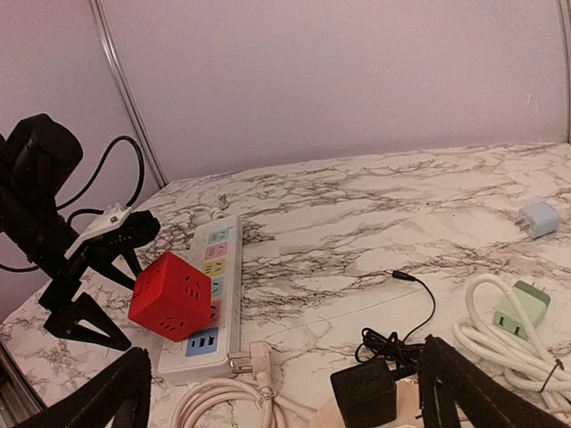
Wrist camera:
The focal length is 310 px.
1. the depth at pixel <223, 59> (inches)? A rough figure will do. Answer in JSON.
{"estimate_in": 28}
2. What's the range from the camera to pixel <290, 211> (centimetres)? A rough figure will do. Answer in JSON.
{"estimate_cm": 54}
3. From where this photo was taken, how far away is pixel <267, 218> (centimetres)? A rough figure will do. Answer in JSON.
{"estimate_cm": 54}
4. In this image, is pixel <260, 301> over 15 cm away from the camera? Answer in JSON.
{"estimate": true}
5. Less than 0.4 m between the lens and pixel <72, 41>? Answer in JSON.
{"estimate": false}
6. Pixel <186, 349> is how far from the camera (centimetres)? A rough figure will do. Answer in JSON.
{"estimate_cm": 28}
